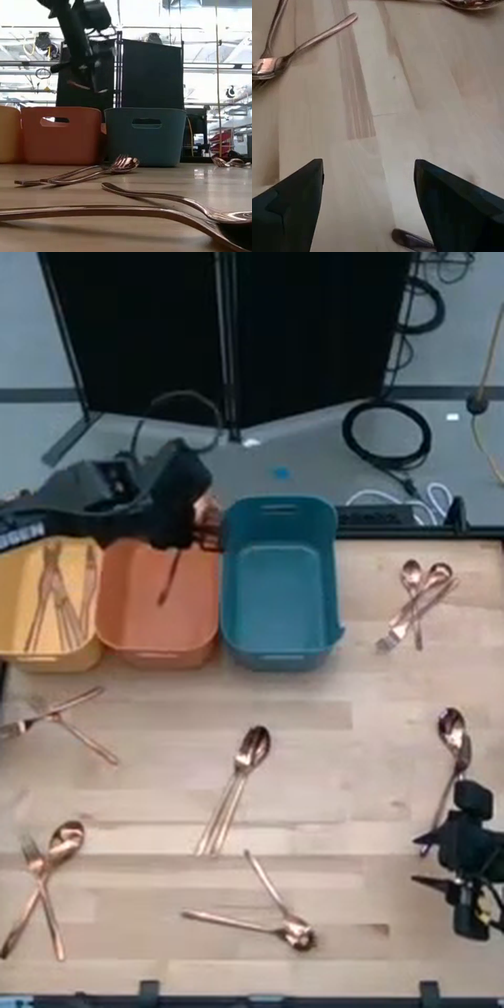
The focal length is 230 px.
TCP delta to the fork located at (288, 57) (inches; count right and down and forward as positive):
-3.1, -1.5, 6.9
